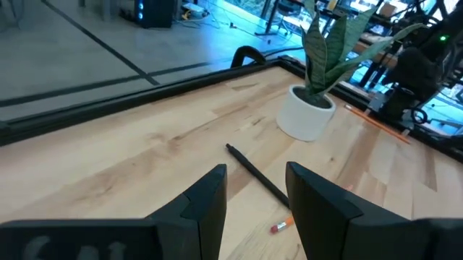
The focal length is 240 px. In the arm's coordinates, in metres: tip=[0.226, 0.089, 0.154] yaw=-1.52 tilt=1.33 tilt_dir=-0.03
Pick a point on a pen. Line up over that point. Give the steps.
Pen: pixel (253, 174)
Where the gripper would land: below the picture
Gap right in the picture ≈ 0.070 m
Gap up in the picture ≈ 0.174 m
Picture right, in the arm's axes = (cos(yaw), sin(yaw)) = (cos(-1.52), sin(-1.52)) = (0.051, -0.999)
Picture up, in the arm's axes = (-sin(yaw), cos(yaw)) = (0.999, 0.051)
Move = gap right · picture right + gap up · picture up = 0.070 · (0.051, -0.999) + 0.174 · (0.999, 0.051) = (0.177, -0.061) m
Target = tip + move = (0.226, 0.089) + (0.177, -0.061) = (0.403, 0.028) m
Length of the move = √(0.177² + (-0.061)²) = 0.187 m
Lined up before moving (within 0.02 m)? 0.187 ≥ 0.02, so no
